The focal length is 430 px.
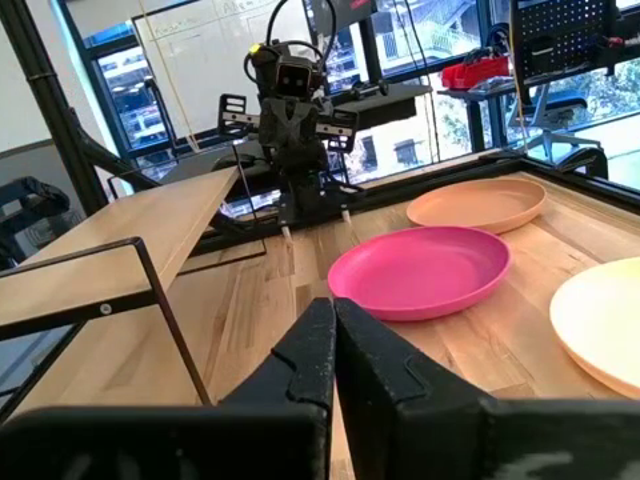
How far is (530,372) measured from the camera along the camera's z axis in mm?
334

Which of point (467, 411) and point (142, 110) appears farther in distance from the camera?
point (142, 110)

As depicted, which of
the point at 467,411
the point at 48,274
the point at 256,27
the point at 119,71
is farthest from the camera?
the point at 119,71

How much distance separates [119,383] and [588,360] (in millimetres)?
426

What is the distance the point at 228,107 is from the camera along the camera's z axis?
582 mm

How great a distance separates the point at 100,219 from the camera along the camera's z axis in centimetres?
53.0

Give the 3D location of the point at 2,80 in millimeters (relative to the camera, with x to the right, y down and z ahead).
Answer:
(-2036, -1021, 2625)

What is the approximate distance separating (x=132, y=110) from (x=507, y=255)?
3.598 metres

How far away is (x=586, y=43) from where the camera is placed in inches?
79.09

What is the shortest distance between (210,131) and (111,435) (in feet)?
11.179

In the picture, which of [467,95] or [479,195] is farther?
[467,95]

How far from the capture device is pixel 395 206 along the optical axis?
760 millimetres

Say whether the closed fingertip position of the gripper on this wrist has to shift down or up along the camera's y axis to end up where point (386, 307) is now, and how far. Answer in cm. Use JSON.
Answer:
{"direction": "down", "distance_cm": 5.2}

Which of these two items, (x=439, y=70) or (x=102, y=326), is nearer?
(x=102, y=326)

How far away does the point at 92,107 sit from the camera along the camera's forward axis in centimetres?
324.9

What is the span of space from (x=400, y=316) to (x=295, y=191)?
39.6 centimetres

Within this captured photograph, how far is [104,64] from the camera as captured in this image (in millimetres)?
3323

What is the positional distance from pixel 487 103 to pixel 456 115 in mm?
229

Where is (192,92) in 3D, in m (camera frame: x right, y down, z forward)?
(-0.939, -1.084, 3.128)

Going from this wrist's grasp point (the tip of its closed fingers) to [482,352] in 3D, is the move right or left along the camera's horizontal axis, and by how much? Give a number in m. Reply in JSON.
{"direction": "right", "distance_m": 0.130}

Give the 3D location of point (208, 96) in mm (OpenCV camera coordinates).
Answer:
(-823, -1056, 3142)

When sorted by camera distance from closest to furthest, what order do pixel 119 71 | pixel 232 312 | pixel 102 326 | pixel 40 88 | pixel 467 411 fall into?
1. pixel 467 411
2. pixel 232 312
3. pixel 102 326
4. pixel 40 88
5. pixel 119 71

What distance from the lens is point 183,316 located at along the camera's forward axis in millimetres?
556

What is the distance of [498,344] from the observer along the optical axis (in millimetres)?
370

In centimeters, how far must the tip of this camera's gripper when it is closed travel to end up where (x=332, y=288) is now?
37.9

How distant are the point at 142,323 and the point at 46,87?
40.7 centimetres

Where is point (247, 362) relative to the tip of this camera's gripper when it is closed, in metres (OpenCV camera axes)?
(-0.076, 0.103, 0.318)
